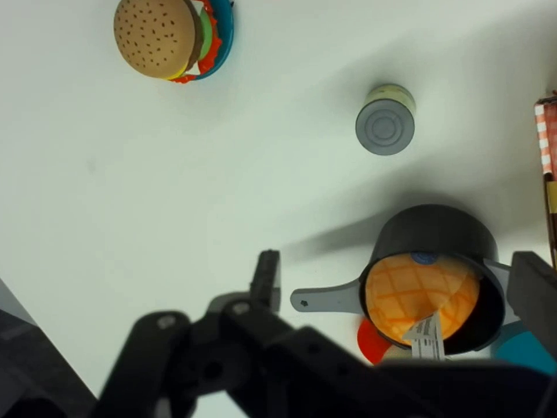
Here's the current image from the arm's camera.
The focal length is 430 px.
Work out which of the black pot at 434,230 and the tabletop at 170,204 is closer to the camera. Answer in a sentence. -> In the depth comparison of the black pot at 434,230 and the tabletop at 170,204, the closer one is the black pot.
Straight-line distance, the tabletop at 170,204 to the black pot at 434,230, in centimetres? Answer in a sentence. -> The 3D distance between the tabletop at 170,204 and the black pot at 434,230 comes to 28.3 cm.
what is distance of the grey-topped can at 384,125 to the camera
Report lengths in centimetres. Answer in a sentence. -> The z-distance from the camera to the grey-topped can at 384,125 is 30.9 cm.
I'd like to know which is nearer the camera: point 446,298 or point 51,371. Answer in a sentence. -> In the comparison between point 446,298 and point 51,371, the closer to the camera is point 446,298.
